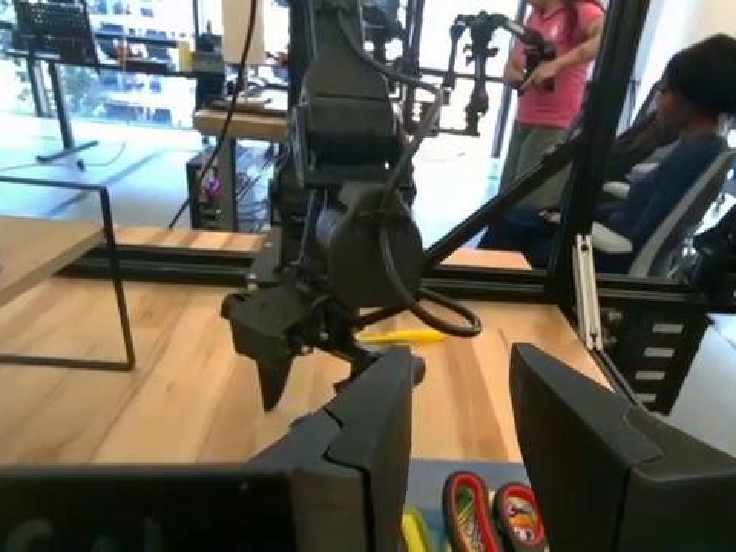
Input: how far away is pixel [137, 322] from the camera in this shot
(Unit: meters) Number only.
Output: 0.58
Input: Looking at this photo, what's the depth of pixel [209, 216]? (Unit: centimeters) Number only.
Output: 231
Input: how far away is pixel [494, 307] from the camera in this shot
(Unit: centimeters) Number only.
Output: 68
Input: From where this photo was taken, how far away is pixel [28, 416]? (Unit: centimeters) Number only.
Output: 44
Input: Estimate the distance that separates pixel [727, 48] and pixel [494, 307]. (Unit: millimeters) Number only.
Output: 1320
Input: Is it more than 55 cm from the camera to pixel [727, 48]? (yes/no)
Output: yes
